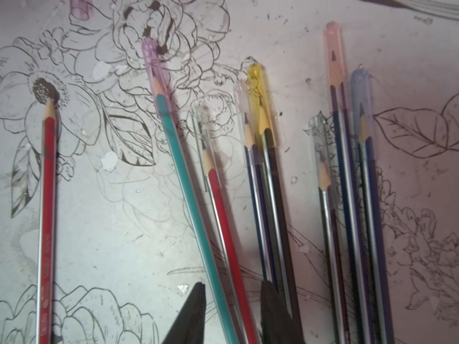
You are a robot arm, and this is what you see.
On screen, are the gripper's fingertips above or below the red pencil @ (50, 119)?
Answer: below
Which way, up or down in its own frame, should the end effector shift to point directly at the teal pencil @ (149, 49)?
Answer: up
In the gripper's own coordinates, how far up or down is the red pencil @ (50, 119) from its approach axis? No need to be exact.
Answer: up: 6 cm
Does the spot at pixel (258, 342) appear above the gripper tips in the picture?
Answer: no
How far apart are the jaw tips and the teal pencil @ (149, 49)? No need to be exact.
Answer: 14 cm
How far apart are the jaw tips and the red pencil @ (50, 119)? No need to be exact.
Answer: 15 cm
